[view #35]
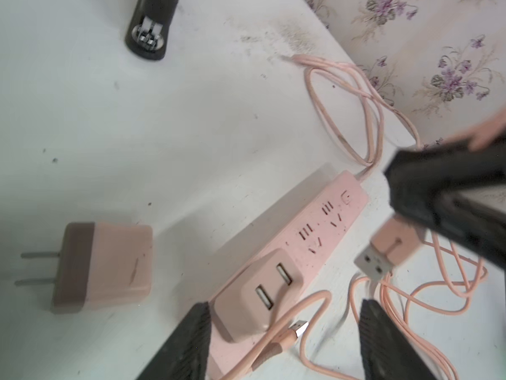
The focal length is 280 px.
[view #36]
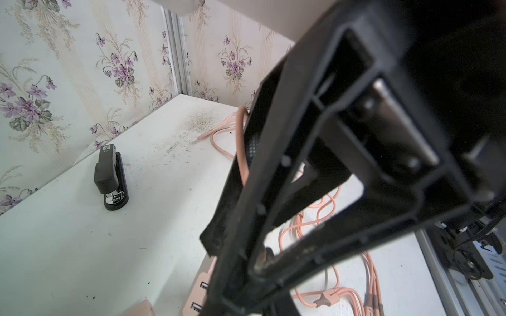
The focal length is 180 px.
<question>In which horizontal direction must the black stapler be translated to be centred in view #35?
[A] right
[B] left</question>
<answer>A</answer>
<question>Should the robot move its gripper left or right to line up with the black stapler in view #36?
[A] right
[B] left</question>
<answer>B</answer>
